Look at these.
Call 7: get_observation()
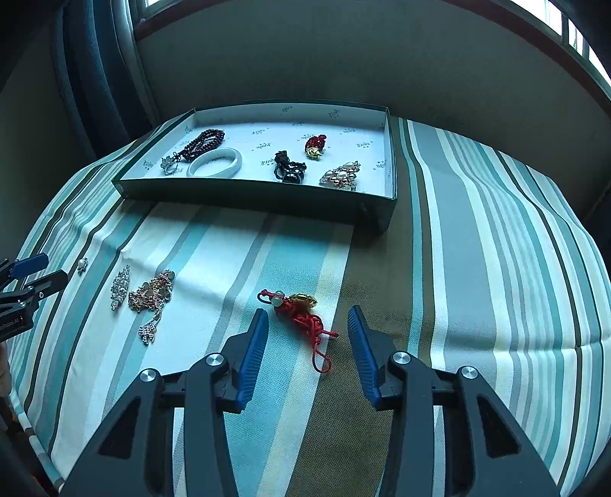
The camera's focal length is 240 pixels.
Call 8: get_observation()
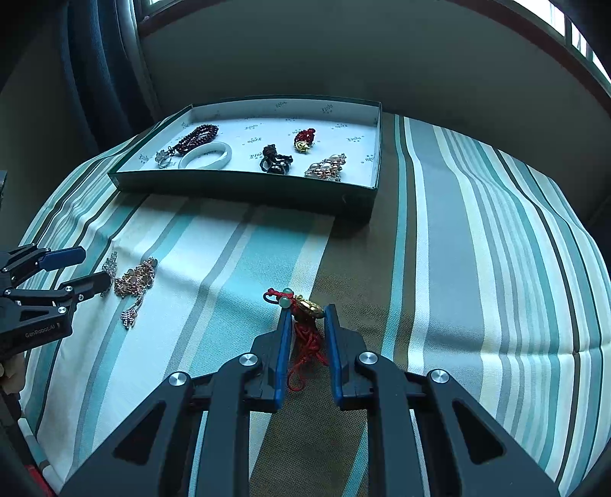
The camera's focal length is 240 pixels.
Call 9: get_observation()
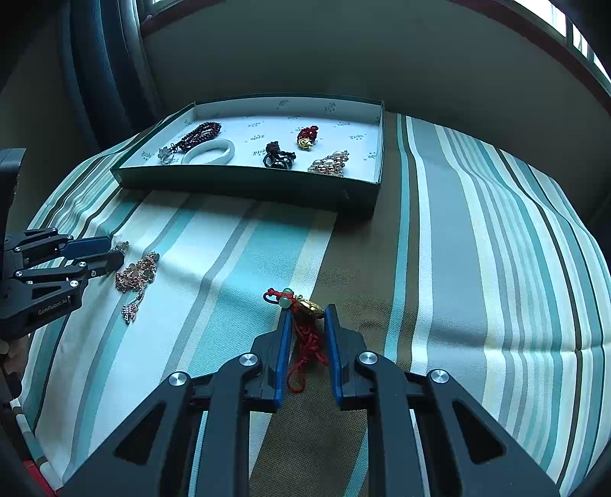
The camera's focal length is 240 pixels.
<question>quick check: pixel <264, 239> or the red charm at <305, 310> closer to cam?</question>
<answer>I'd say the red charm at <305, 310>.</answer>
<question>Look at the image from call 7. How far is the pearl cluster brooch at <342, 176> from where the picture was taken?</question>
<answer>Close to 0.19 m.</answer>
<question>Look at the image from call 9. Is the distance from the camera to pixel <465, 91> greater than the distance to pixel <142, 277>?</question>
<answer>Yes</answer>
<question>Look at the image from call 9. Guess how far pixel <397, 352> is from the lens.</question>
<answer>Maybe 0.12 m.</answer>
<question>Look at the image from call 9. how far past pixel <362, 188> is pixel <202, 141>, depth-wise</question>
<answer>0.11 m, approximately.</answer>
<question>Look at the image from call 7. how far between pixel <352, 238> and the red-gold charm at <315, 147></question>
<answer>Looks like 0.13 m.</answer>
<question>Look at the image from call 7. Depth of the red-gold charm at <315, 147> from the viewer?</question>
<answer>Roughly 0.24 m.</answer>
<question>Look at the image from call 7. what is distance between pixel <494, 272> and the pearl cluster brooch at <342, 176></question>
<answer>Around 0.16 m.</answer>
